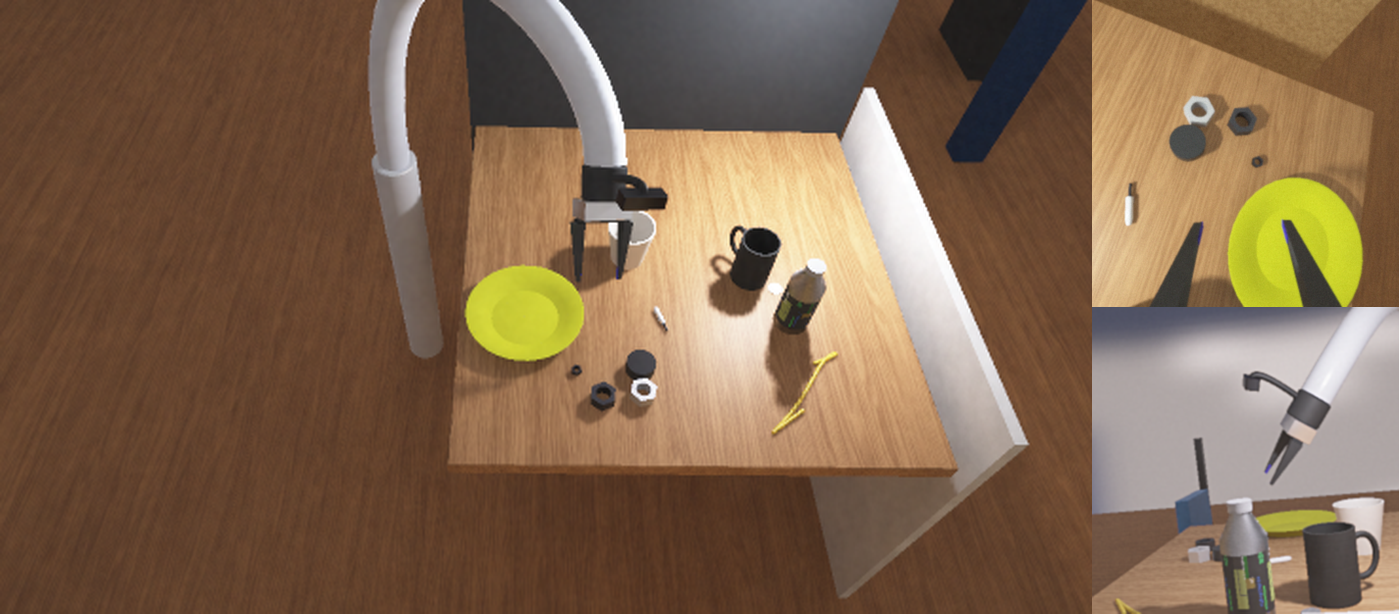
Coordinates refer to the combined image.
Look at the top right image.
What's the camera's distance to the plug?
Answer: 26 cm
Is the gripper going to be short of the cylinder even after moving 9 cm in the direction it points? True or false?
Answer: true
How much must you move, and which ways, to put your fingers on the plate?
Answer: 4 cm right, 13 cm down and 8 cm forward
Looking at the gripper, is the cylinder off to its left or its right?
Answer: left
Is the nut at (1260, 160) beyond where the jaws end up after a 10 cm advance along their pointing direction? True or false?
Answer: true
